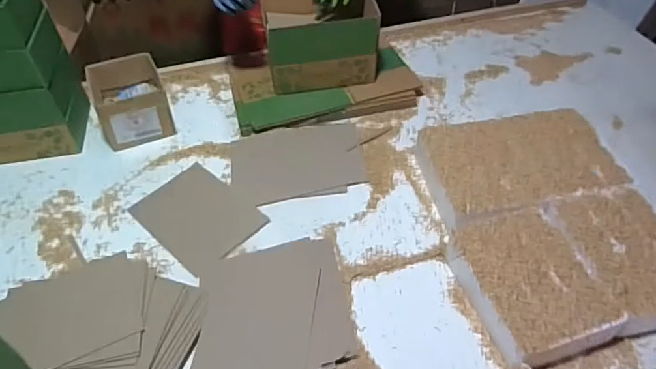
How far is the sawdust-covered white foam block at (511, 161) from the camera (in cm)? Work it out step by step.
Opposite edges: (426, 181), (599, 140)
True size ≈ 37.0 cm
Size in the image = √((599 − 426)² + (181 − 140)²) = 178 px
Focal length ≈ 500 px
Depth = focal length × true size ÷ size in the image = 500 × 37.0 ÷ 178 = 103.9 cm
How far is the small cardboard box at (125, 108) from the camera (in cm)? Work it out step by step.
Opposite edges: (117, 58), (142, 144)
True size ≈ 20.8 cm
Size in the image = √((142 − 117)² + (144 − 58)²) = 90 px
Depth = focal length × true size ÷ size in the image = 500 × 20.8 ÷ 90 = 115.6 cm
